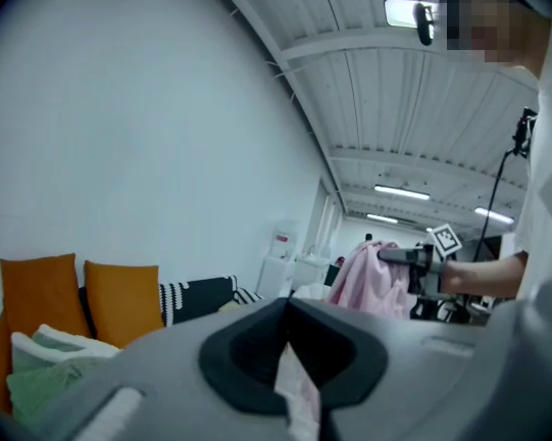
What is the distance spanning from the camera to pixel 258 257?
6.183 feet

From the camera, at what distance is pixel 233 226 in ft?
4.80

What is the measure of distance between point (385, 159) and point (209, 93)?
2.80 m

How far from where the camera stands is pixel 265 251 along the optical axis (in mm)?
1992

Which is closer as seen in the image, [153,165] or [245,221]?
[153,165]

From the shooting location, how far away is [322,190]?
406.6 centimetres

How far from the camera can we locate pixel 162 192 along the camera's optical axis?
874 mm

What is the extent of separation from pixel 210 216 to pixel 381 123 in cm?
261.3

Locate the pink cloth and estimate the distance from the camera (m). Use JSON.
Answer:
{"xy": [368, 276], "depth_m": 0.273}

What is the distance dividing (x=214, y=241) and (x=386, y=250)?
129.2cm

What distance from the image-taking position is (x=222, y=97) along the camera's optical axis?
1045 mm

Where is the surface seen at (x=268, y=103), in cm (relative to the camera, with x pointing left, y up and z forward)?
(8.3, 132.5, 150.7)

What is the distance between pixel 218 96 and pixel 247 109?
344 mm

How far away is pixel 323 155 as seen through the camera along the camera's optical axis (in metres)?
3.17

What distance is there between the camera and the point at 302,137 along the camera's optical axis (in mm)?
2271

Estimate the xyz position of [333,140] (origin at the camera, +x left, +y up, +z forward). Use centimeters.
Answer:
(-107.8, 152.9, 264.1)

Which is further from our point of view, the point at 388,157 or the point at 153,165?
the point at 388,157

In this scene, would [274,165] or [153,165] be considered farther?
[274,165]
